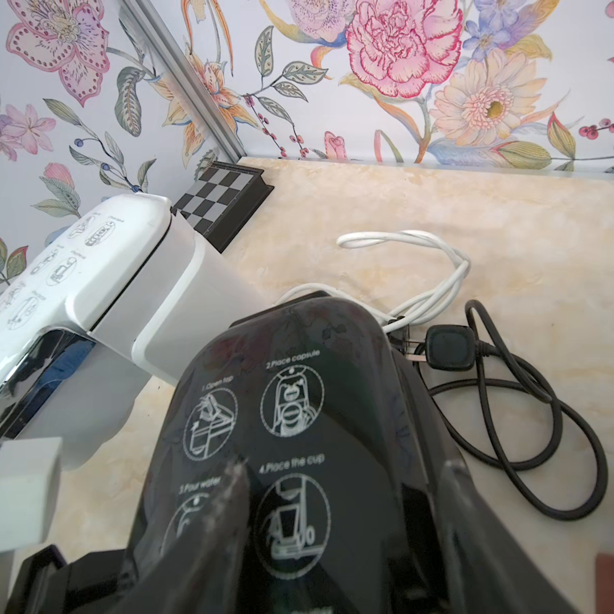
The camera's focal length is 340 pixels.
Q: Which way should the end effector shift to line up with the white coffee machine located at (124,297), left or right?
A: left
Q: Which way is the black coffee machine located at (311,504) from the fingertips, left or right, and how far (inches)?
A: left: 0.3 in
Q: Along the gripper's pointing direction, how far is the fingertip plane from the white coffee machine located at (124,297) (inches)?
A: 5.2 in
